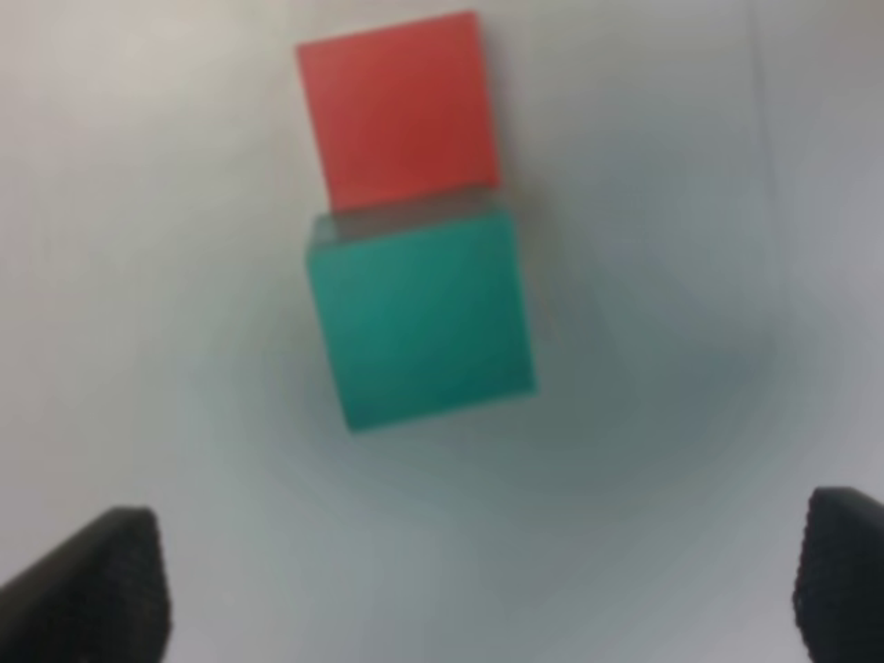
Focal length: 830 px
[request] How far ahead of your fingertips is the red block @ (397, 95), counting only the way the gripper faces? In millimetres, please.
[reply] approximately 89mm
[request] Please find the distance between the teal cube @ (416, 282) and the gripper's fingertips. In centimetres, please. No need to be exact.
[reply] approximately 6cm
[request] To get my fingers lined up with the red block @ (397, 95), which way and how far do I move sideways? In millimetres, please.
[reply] left 13mm
